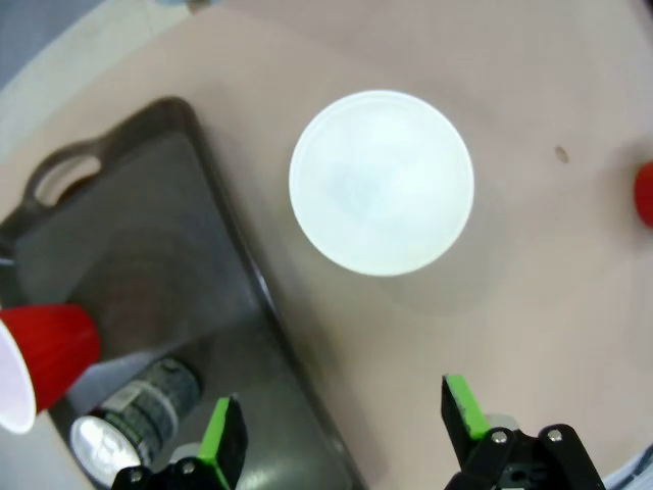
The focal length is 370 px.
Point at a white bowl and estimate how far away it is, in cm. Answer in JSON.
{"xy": [382, 174], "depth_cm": 25.2}
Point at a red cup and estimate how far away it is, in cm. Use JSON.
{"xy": [48, 342], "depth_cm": 22.1}
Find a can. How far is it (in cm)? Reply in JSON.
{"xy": [123, 433], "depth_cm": 18.3}
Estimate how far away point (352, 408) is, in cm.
28.8
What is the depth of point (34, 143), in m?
0.25
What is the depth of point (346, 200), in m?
0.25
